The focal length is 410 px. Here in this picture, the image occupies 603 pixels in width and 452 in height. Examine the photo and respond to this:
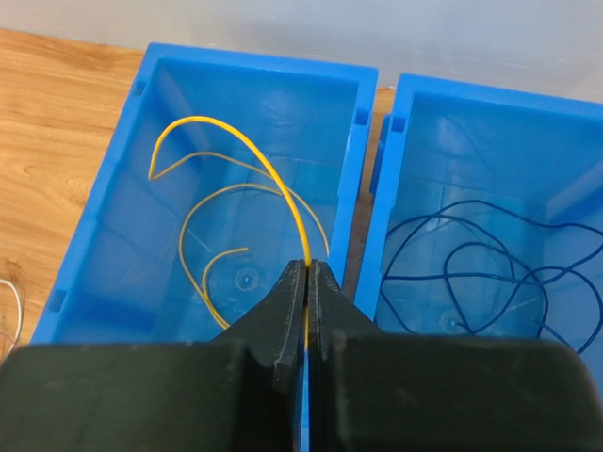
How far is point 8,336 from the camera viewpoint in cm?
32.1

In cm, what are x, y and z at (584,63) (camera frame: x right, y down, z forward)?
(21.1, -12.1, 29.6)

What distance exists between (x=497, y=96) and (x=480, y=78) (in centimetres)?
11.8

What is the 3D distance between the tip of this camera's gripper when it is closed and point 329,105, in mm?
155

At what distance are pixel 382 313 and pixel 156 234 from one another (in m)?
0.177

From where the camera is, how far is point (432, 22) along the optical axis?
0.295m

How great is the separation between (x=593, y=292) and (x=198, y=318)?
26.8 cm

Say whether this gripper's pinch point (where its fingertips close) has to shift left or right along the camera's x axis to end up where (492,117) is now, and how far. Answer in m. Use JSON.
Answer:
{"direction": "right", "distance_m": 0.114}

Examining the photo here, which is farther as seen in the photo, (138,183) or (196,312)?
(196,312)

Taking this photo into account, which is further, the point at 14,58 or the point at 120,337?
the point at 14,58

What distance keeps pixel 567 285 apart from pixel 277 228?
21.2 centimetres

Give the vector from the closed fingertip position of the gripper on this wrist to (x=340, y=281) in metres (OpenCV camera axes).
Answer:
(0.019, 0.011, 0.057)

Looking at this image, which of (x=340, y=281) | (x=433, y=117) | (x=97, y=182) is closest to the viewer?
(x=340, y=281)

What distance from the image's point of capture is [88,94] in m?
0.395

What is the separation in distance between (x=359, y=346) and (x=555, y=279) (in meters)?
0.310

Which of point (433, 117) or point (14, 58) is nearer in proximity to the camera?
point (433, 117)

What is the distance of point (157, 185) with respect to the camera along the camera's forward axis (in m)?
0.288

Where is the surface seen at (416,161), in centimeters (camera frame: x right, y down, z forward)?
(8.9, -5.0, 31.0)

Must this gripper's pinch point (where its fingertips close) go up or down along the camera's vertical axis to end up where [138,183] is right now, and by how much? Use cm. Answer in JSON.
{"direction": "up", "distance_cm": 4.4}

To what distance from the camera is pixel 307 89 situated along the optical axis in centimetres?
25.9

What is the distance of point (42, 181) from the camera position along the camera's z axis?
1.204 feet

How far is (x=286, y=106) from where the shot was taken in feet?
0.922

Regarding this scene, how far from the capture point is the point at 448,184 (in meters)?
0.330

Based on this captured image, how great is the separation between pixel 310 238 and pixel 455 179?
0.125 metres

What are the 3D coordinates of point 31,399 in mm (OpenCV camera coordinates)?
(-21, 13, 31)

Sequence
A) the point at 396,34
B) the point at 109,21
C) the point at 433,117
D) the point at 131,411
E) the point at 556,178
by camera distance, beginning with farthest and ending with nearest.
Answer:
the point at 109,21, the point at 396,34, the point at 556,178, the point at 433,117, the point at 131,411

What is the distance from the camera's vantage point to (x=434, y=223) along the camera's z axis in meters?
0.324
